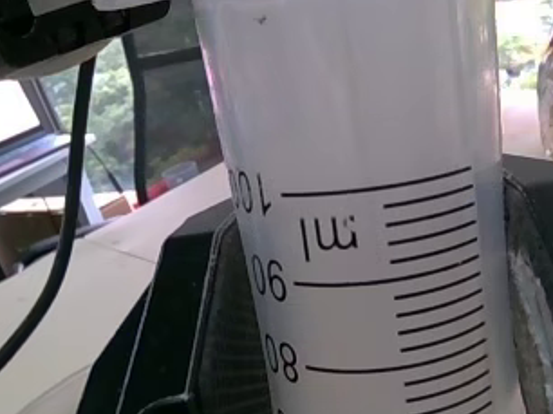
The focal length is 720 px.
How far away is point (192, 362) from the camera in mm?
65

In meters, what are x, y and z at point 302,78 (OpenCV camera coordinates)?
(0.003, -0.013, 0.070)

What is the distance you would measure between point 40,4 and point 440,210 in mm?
91

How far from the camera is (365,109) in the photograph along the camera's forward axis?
7.0 cm

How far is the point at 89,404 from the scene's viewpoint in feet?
0.213

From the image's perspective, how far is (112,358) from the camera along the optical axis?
0.069 m

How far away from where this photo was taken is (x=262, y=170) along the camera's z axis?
0.249 feet

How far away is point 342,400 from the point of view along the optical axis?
0.261ft

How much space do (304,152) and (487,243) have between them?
0.073 ft

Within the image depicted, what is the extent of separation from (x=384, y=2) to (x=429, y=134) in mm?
14

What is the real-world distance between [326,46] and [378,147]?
11 mm

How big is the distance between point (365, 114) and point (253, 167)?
0.046ft

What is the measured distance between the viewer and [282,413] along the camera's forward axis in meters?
0.085

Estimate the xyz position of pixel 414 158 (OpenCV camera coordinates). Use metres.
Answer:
(0.014, -0.005, 0.072)

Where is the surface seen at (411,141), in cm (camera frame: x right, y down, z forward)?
(1.4, -0.7, 7.2)

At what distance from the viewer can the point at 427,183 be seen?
73mm

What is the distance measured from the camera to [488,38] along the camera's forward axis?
2.86 inches
